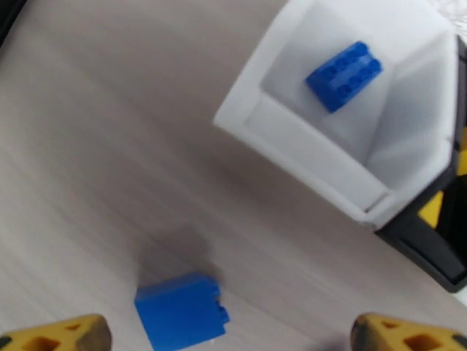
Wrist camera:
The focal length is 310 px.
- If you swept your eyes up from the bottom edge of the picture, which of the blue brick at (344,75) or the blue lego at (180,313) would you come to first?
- the blue lego
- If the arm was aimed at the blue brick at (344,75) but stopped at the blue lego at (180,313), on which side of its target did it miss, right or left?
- left
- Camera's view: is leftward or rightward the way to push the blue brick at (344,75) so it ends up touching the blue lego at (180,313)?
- leftward
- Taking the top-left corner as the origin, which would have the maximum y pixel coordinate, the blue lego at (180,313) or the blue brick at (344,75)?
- the blue lego
